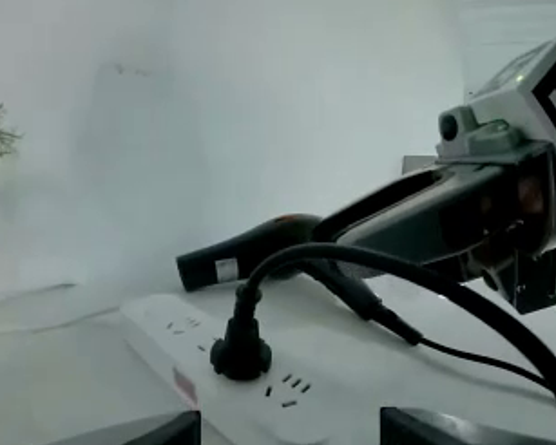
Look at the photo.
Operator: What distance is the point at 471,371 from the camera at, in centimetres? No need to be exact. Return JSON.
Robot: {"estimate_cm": 18}
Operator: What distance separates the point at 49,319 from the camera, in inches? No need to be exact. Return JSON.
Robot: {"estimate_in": 10}
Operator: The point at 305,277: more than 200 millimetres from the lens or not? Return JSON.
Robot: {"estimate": true}
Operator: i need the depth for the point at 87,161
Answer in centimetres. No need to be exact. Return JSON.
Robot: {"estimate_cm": 37}
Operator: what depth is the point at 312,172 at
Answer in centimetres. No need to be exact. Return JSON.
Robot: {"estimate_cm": 70}
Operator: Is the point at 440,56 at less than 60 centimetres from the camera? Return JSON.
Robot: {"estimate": false}
